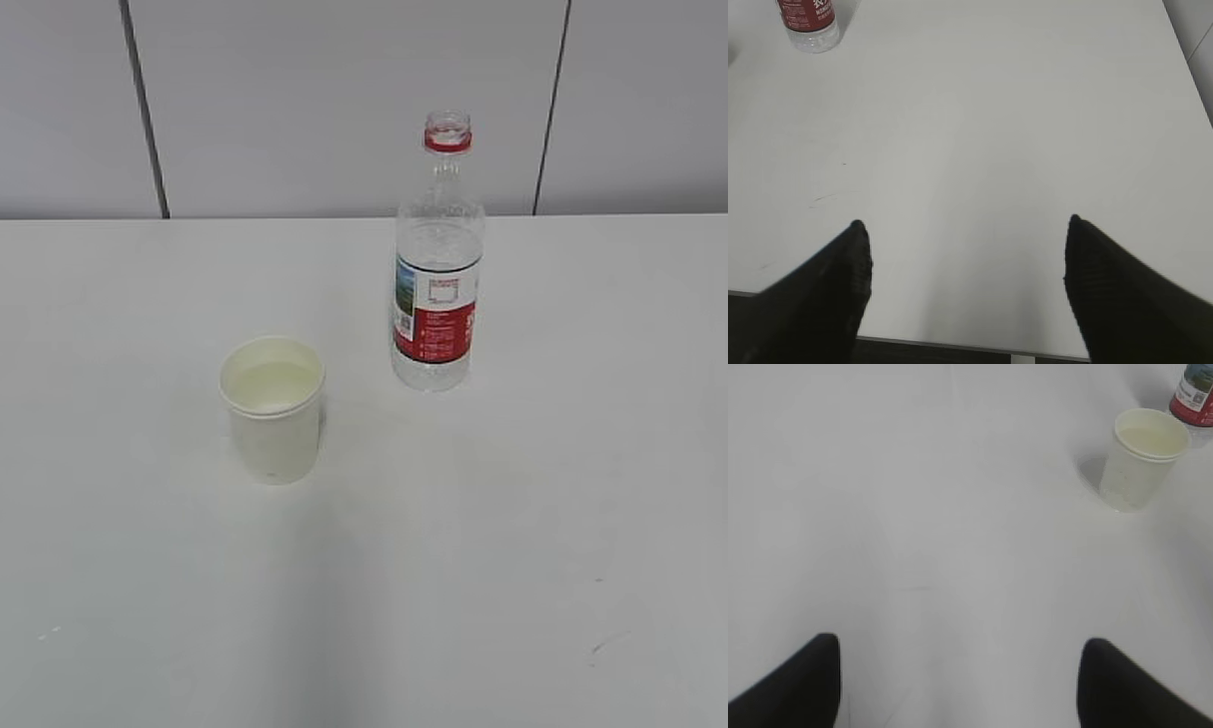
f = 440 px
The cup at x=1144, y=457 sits 40.7 cm from the camera.
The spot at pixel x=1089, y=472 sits 50.9 cm from the camera.
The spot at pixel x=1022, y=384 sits 62.1 cm from the camera.
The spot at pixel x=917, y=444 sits 52.7 cm from the camera.
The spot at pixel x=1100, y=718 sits 10.6 cm from the camera.
